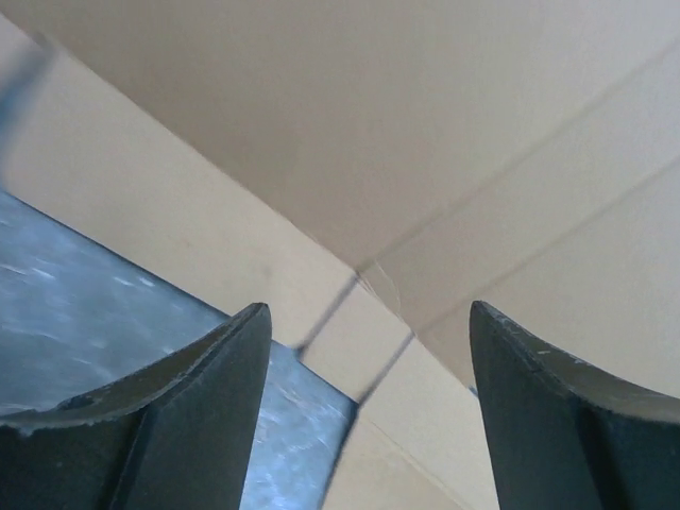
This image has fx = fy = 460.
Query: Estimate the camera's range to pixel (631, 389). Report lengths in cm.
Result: 8 cm
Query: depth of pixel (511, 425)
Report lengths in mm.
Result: 100 mm
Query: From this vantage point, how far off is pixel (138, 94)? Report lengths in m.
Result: 0.24 m
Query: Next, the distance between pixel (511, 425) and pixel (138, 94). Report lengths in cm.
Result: 23 cm
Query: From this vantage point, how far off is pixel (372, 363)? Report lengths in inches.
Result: 12 in
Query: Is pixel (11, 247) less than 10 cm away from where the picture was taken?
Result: no
